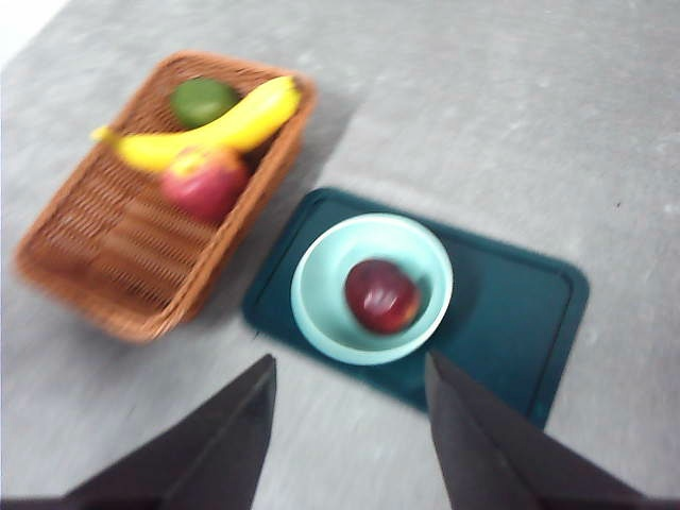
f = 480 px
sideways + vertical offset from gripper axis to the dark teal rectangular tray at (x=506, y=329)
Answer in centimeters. 12.7 centimeters to the right, 12.5 centimeters down
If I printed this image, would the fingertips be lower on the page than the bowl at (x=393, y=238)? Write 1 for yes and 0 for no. 1
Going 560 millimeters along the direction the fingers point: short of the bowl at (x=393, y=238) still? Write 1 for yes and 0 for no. 0
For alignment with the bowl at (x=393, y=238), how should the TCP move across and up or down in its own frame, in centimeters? 3.7 centimeters to the right, 5.9 centimeters down
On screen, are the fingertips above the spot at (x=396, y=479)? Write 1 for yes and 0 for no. 1
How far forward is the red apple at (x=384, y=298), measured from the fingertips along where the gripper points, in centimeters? ~21.8 centimeters
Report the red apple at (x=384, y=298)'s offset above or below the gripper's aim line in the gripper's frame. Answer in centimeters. 8.9 centimeters down
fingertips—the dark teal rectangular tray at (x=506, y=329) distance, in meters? ~0.294 meters
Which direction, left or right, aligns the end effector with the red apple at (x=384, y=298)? right
